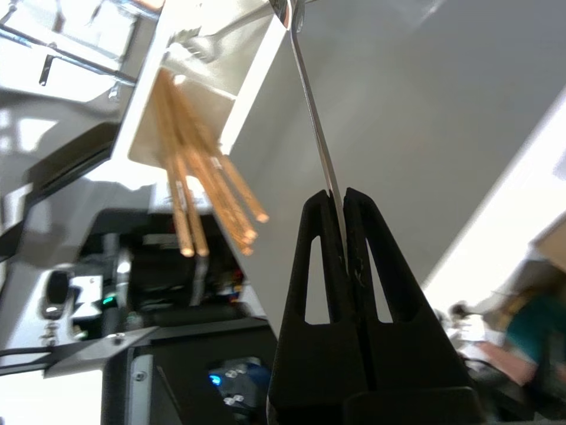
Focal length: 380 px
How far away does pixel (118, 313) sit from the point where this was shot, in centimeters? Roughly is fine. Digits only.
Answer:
73
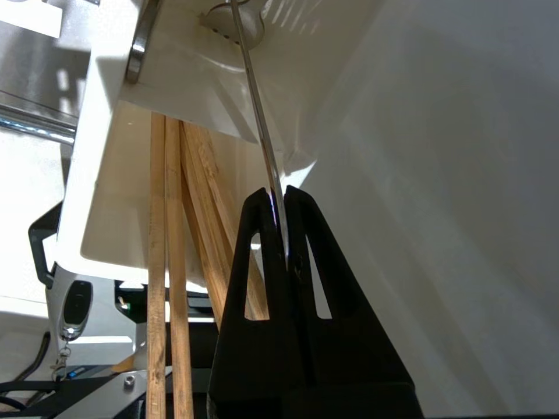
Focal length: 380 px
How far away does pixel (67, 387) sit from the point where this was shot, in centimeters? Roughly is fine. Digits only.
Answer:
32
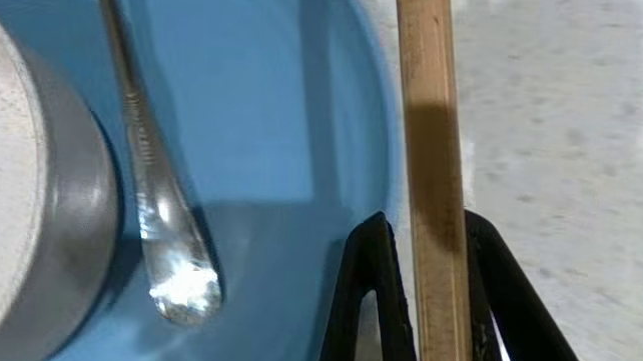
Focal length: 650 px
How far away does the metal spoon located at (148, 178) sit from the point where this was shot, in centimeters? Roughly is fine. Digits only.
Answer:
20
